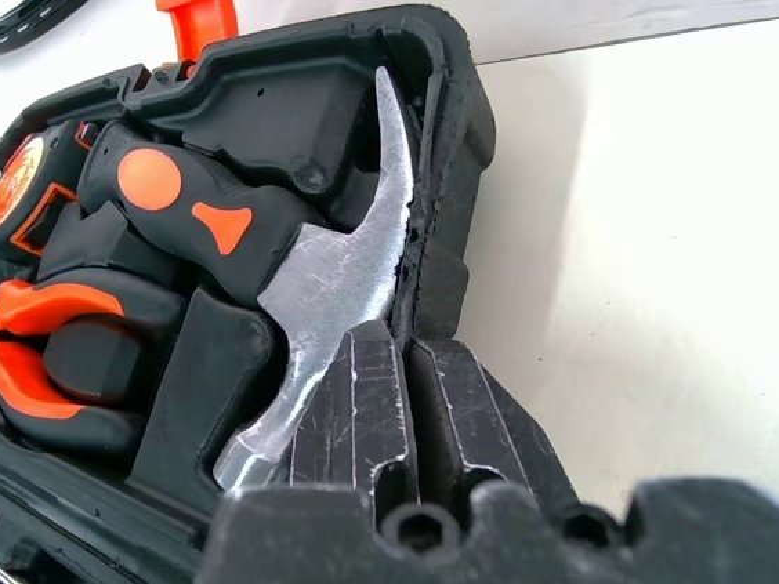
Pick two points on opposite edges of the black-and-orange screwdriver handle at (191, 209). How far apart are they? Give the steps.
Real size ≈ 2.9 cm
Edges: (166, 250), (220, 165)
Size in the image = √((220 - 166)² + (250 - 165)²) = 101 px
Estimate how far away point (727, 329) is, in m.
0.11
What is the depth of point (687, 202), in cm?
11.8
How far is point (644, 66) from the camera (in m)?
0.13
